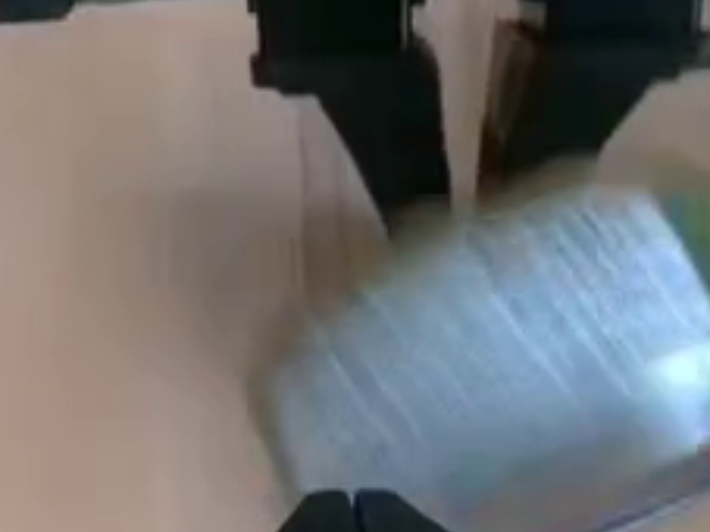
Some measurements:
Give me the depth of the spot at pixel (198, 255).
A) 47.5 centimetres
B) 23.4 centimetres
B
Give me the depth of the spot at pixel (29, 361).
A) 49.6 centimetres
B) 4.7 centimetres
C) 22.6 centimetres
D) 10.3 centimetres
C
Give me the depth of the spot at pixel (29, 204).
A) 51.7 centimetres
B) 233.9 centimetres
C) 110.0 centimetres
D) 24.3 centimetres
D
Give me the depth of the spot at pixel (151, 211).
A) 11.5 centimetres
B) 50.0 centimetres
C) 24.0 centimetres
C
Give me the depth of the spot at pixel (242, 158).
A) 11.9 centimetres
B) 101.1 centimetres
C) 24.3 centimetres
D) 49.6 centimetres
C
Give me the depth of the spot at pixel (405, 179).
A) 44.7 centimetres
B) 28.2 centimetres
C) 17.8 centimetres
C
